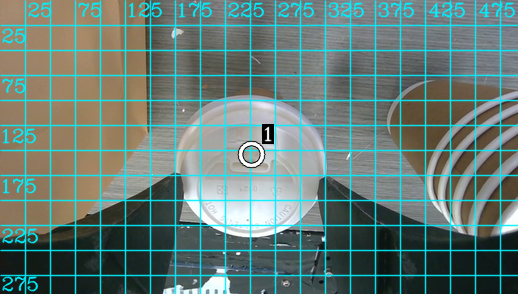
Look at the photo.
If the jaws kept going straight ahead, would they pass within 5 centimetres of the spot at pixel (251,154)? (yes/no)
yes
